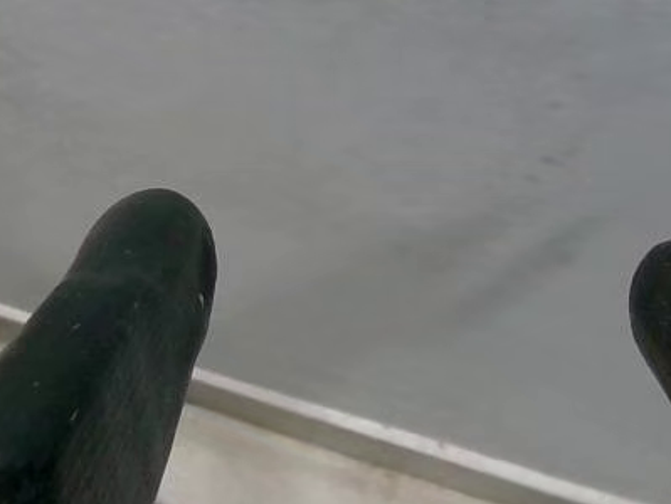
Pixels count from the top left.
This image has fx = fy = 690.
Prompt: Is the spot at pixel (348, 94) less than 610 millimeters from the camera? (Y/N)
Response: Y

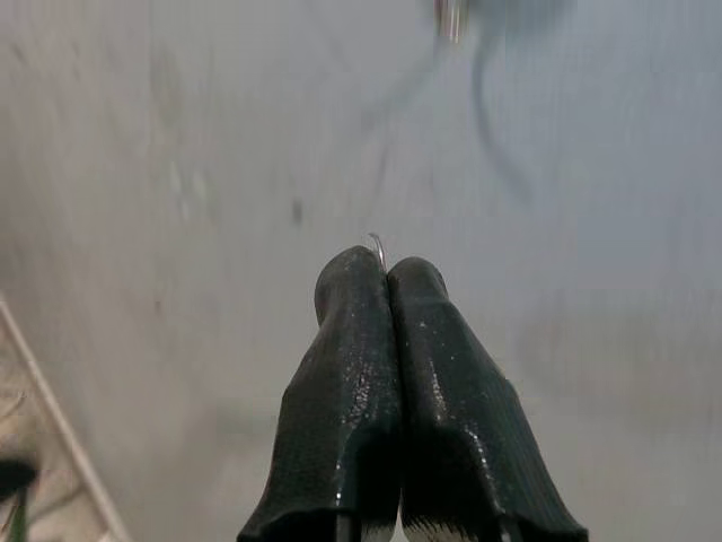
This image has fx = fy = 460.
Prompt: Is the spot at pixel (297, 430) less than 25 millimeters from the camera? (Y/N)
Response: N

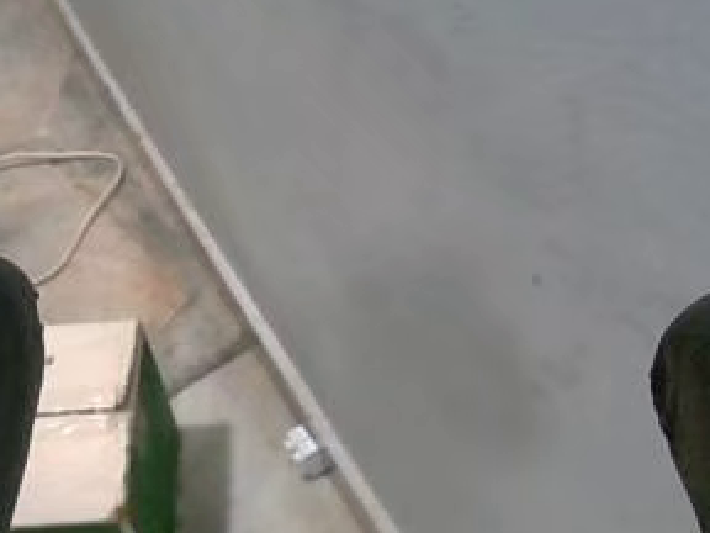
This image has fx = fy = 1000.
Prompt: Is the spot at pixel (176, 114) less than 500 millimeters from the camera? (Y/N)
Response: N

